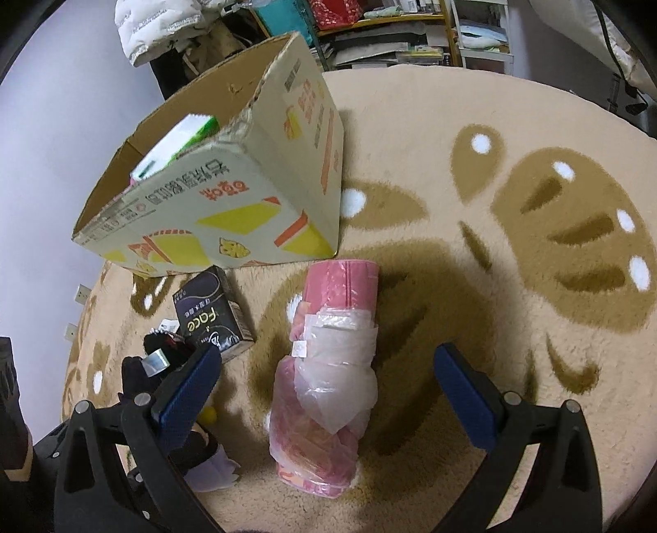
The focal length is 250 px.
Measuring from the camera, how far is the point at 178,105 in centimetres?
18.0

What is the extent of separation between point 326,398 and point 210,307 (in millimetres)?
103

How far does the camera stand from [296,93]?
11.4 centimetres

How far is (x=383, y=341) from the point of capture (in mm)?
135

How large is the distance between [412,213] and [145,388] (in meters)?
0.202

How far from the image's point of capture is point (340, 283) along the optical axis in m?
0.133

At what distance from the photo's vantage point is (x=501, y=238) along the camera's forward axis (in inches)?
5.05

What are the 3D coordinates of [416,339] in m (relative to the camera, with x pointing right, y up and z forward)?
(0.048, -0.036, 0.128)

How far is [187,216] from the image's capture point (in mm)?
122

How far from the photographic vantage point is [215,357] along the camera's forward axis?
0.099 meters

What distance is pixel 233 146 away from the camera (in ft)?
0.260

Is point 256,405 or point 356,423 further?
point 256,405

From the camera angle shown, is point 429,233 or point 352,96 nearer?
point 429,233

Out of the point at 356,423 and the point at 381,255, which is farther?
the point at 381,255

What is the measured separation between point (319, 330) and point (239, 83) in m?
0.213

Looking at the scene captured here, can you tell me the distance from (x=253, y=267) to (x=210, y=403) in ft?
0.366

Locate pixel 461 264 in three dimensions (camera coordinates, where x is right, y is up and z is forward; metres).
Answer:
(0.079, 0.005, 0.133)

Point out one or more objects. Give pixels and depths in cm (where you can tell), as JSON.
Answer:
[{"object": "cardboard box", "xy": [230, 204], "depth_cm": 11.3}, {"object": "green-white pack", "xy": [180, 143], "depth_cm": 10.6}, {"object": "rug", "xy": [534, 254], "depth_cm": 11.5}, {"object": "black tissue pack", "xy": [211, 315], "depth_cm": 15.9}, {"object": "pink plastic-wrapped pack", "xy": [332, 364], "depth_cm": 11.5}, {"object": "white jacket", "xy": [164, 24]}]
